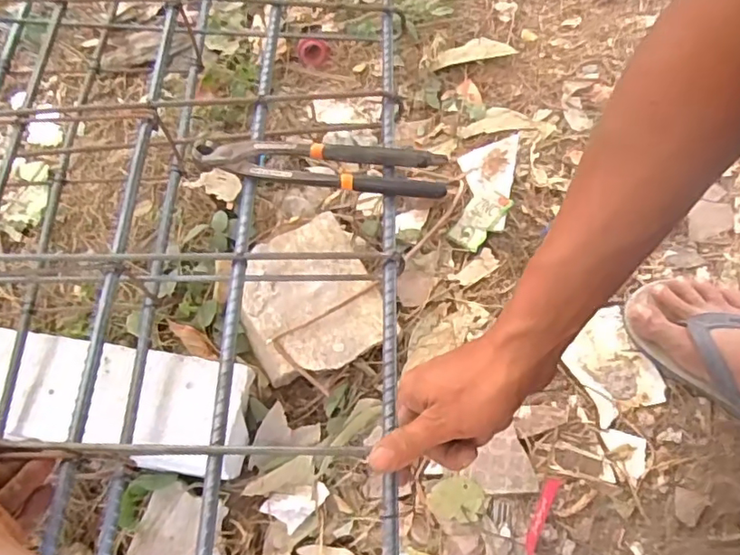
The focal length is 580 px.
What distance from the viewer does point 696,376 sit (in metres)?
0.555

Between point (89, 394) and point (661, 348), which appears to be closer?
point (89, 394)

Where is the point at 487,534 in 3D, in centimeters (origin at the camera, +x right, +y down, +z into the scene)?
(11.0, 24.1, 54.0)

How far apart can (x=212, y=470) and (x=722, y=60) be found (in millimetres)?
390

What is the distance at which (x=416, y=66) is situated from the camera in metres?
0.781

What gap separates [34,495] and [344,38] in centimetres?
65.5

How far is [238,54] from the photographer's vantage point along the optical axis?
81.3 centimetres

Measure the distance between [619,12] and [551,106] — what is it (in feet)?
0.652

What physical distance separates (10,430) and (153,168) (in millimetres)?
345

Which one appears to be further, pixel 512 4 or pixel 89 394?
pixel 512 4

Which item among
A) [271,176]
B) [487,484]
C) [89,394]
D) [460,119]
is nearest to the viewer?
[89,394]

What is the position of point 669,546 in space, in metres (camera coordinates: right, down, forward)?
(0.275, 0.246, 0.522)

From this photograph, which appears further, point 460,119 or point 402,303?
point 460,119

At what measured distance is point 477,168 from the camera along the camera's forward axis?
704mm

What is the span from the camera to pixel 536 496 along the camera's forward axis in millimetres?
552

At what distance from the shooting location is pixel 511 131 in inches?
28.32

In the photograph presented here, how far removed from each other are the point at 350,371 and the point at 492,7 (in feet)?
1.849

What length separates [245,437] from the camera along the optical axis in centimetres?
57.1

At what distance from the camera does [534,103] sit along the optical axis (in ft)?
2.413

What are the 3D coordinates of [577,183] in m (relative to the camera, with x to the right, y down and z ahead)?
(0.120, -0.054, 0.330)

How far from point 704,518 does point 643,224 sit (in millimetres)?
359

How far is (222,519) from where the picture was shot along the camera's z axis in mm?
535

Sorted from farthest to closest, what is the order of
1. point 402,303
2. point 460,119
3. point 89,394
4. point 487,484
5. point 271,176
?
point 460,119
point 402,303
point 487,484
point 271,176
point 89,394
